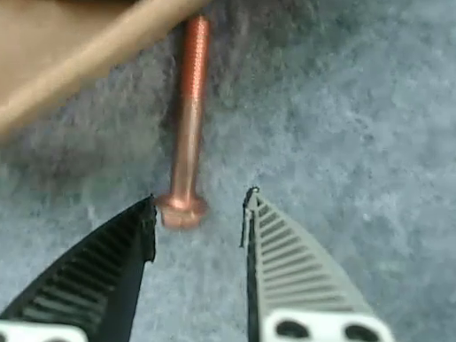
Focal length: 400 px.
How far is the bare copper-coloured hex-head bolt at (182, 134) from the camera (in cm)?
14.7
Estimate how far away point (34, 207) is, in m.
0.163
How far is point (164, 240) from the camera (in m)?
0.162
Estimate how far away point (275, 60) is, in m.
0.141
